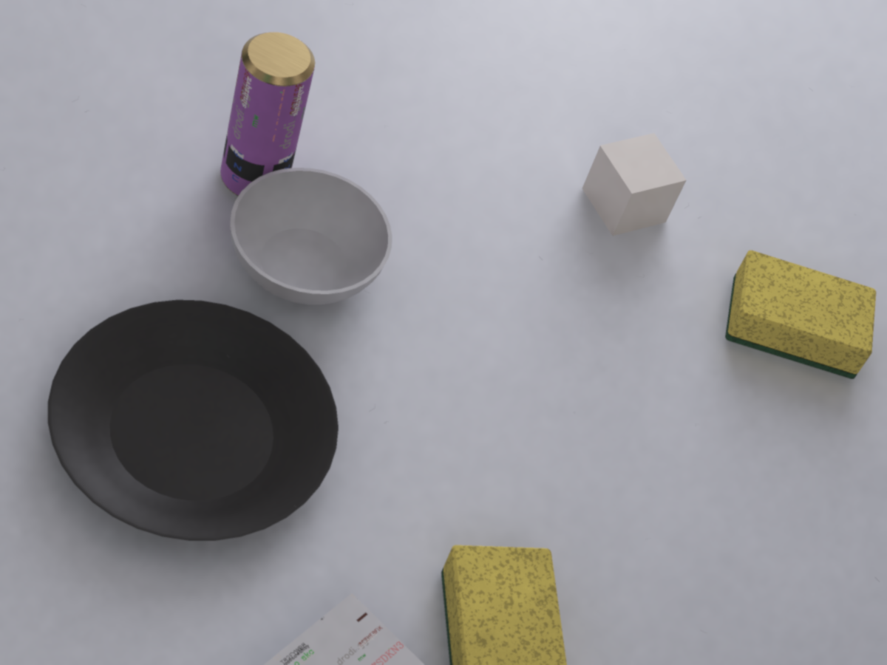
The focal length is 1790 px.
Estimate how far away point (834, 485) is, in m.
1.325
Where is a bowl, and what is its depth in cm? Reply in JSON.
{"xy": [310, 235], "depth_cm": 135.3}
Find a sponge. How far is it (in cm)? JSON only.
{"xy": [801, 315], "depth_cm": 137.1}
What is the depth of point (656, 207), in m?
1.423
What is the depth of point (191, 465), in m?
1.209
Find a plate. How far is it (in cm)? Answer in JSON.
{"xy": [193, 420], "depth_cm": 123.1}
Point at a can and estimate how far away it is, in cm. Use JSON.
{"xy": [266, 108], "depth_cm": 128.2}
